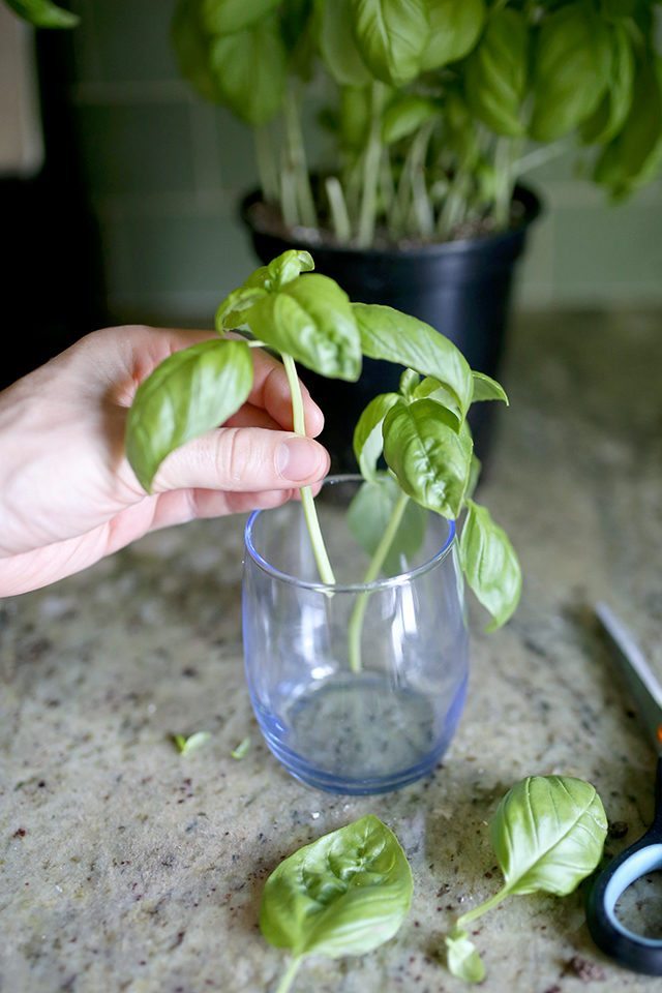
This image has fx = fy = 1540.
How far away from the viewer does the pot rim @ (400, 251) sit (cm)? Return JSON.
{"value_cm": 73.8}
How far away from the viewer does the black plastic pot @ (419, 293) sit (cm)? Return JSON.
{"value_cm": 75.4}
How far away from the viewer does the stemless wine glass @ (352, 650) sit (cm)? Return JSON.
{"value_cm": 68.3}
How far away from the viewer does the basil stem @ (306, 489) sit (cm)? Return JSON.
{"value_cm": 62.7}
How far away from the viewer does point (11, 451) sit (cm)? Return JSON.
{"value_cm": 59.9}
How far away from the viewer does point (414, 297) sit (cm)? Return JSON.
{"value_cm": 75.5}
